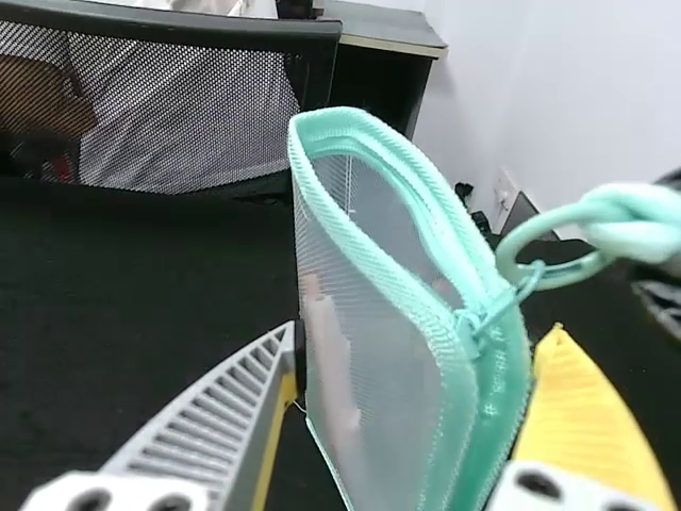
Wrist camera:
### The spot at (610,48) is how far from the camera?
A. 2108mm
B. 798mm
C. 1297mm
C. 1297mm

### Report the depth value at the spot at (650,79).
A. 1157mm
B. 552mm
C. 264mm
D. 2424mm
A. 1157mm

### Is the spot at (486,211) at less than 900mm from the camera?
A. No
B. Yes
A. No

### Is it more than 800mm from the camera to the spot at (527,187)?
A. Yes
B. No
A. Yes

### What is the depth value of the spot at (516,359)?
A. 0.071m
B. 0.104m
B. 0.104m

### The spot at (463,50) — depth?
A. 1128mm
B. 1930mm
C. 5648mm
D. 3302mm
B. 1930mm

